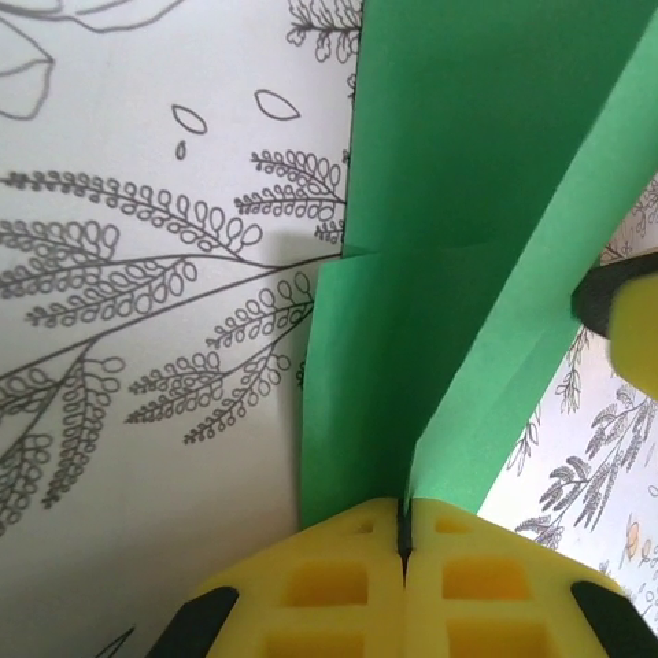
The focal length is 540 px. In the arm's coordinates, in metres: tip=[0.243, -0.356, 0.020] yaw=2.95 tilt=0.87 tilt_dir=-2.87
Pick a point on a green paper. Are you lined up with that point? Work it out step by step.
Green paper: pixel (516, 122)
Going straight down, the gripper lands at: (383, 516)
Gap right in the picture ≈ 0.010 m
Gap up in the picture ≈ 0.067 m
Picture right, in the arm's axes = (cos(yaw), sin(yaw)) = (cos(2.95), sin(2.95)) = (-0.982, 0.190)
Picture up, in the arm's axes = (-sin(yaw), cos(yaw)) = (-0.190, -0.982)
Move = gap right × picture right + gap up × picture up = 0.010 × (-0.982, 0.190) + 0.067 × (-0.190, -0.982) = (-0.023, -0.064) m
Target = tip + move = (0.243, -0.356) + (-0.023, -0.064) = (0.220, -0.420) m
Length of the move = √((-0.023)² + (-0.064)²) = 0.068 m
Lined up (within 0.02 m)? 0.068 ≥ 0.02, so no
